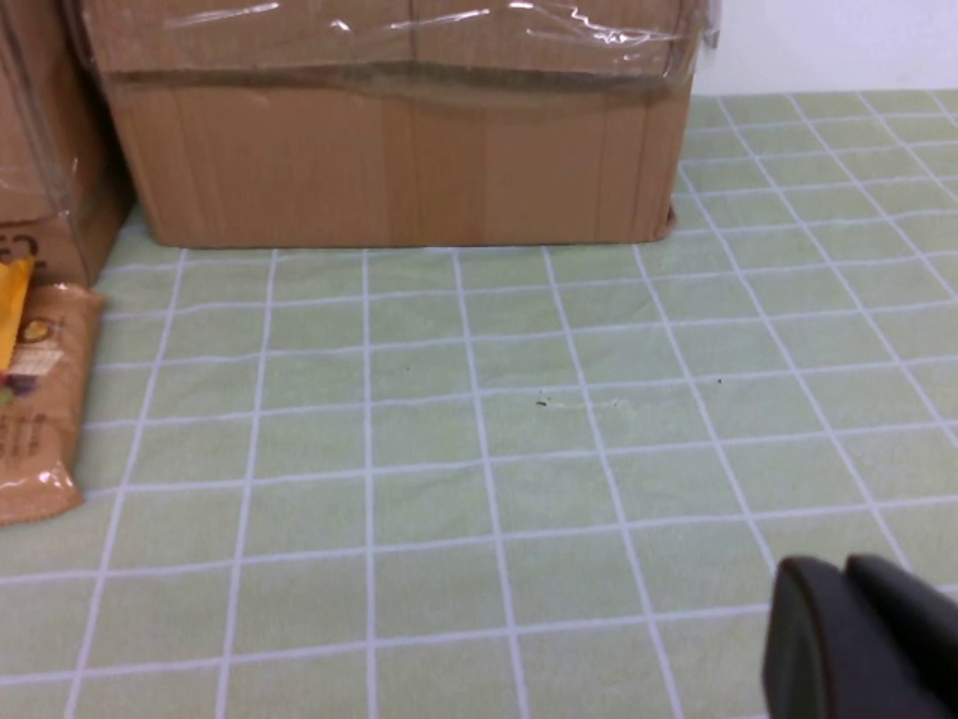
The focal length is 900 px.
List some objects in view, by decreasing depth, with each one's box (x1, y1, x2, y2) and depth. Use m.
1. cardboard box: [84, 0, 698, 247]; 0.456 m
2. cardboard box: [0, 0, 132, 285]; 0.450 m
3. brown snack bag: [0, 285, 105, 526]; 0.393 m

